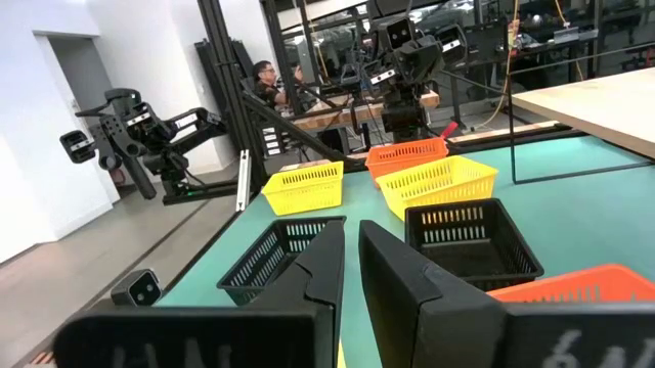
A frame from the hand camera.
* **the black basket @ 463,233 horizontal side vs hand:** right
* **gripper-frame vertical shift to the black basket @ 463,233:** down by 15.0 centimeters
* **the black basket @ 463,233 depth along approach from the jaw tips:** 26.9 centimeters
